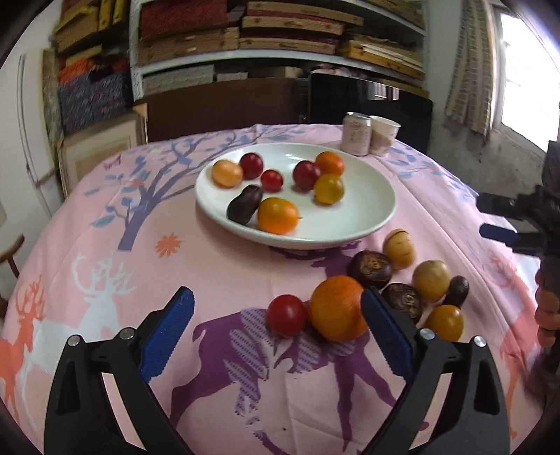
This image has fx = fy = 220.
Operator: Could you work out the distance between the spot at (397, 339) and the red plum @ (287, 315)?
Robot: Close to 80 millimetres.
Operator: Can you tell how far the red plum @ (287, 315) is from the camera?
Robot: Looks like 135 millimetres.
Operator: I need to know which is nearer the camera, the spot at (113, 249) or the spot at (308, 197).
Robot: The spot at (113, 249) is closer to the camera.
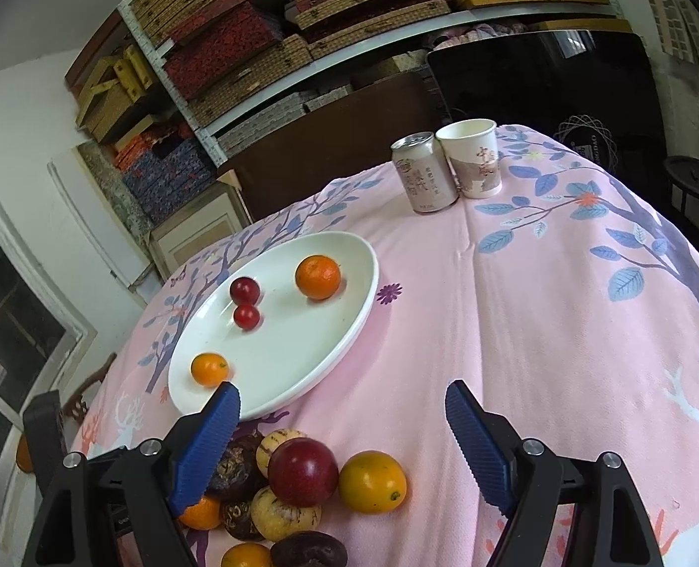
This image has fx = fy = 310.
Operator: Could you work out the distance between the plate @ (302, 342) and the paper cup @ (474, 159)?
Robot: Close to 265 millimetres.
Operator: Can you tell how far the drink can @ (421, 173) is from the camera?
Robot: Looks like 332 millimetres.
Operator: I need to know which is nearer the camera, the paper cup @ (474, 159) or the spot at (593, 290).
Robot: The spot at (593, 290) is closer to the camera.
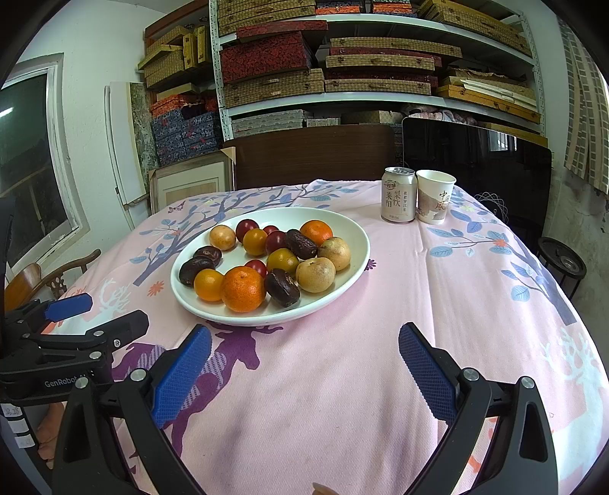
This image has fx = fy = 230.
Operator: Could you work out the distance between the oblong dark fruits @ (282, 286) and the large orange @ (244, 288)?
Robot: Close to 36 millimetres.
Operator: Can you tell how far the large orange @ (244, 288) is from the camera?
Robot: Looks like 214 millimetres.
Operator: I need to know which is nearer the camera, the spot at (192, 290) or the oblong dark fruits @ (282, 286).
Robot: The oblong dark fruits @ (282, 286) is closer to the camera.
